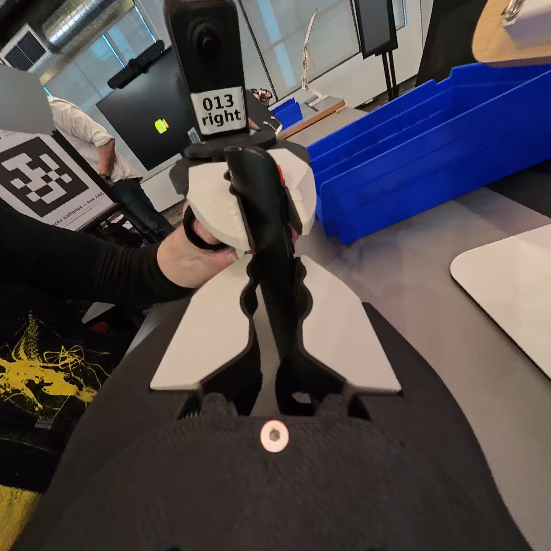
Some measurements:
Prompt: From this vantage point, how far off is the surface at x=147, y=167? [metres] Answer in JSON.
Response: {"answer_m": 3.609}

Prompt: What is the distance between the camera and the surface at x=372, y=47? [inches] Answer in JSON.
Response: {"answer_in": 53.1}

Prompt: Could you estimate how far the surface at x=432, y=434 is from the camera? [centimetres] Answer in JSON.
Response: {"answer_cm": 5.4}

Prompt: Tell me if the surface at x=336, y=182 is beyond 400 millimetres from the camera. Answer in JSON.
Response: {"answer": false}

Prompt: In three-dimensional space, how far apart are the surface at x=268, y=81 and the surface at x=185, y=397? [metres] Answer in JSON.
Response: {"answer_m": 5.209}

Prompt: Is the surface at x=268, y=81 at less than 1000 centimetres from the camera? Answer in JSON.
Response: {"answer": true}

